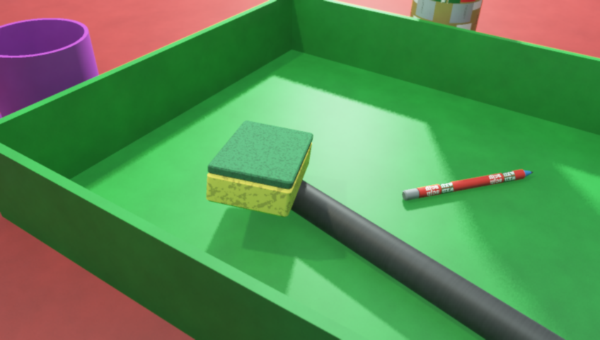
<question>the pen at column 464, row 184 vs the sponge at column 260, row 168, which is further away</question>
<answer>pen</answer>
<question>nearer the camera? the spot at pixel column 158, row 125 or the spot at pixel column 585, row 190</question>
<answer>spot at pixel column 585, row 190</answer>
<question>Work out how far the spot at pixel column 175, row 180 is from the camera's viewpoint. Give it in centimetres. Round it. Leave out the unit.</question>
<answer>42</answer>
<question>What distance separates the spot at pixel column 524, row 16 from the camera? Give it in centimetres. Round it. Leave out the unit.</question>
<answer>78</answer>
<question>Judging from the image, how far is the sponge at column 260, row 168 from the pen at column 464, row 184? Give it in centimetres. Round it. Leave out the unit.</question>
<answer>18</answer>
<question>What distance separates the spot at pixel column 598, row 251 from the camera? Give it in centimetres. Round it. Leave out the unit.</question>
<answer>37</answer>
